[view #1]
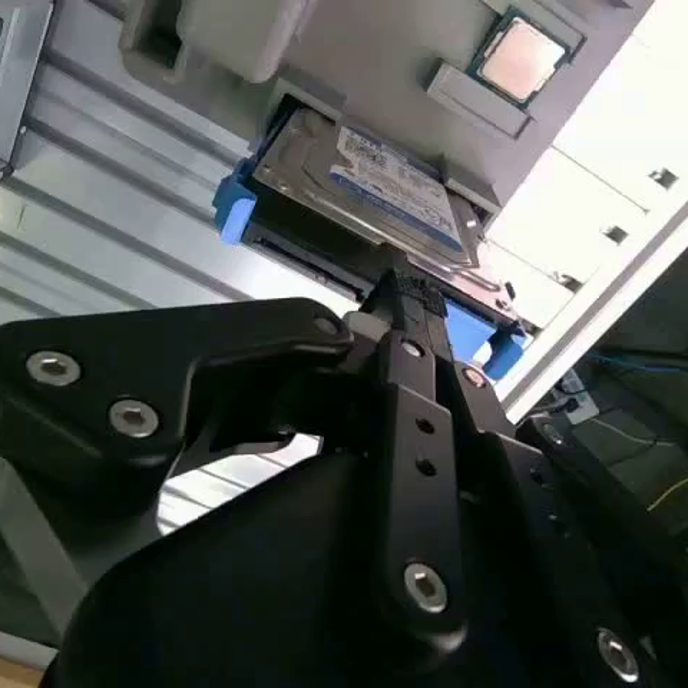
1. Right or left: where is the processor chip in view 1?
right
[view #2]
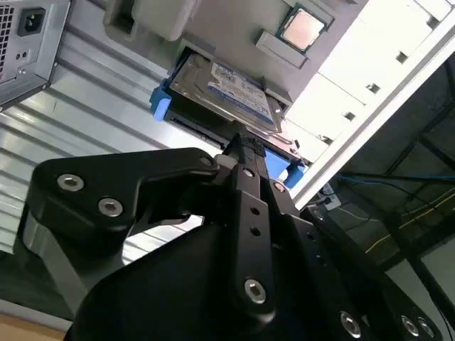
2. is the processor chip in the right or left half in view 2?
right
